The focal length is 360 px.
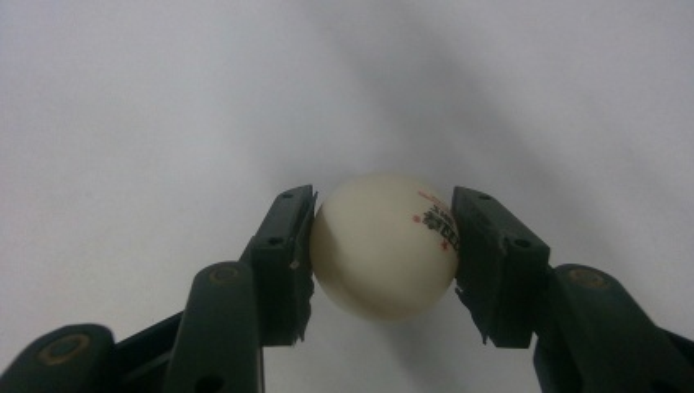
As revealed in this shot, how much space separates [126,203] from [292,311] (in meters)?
0.102

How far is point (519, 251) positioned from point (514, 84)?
10.6 cm

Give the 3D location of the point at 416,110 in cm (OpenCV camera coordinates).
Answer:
(2.9, -3.5, 14.5)

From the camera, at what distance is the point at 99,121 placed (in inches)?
5.41

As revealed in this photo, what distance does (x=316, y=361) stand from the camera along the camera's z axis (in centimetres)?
14.2

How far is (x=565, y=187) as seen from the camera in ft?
0.489

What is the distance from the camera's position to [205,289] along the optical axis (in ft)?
0.210

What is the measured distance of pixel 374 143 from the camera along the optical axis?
0.144 meters

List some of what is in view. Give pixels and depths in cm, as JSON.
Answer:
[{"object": "cream ping-pong ball", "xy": [385, 244], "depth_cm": 6.9}]

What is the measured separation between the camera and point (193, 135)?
0.458ft

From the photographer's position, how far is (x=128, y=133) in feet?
0.453

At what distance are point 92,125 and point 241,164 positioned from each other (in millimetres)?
59

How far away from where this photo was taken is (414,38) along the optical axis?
14.6cm

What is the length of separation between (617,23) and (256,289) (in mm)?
183

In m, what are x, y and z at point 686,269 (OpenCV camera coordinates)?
(0.146, 0.032, 0.152)
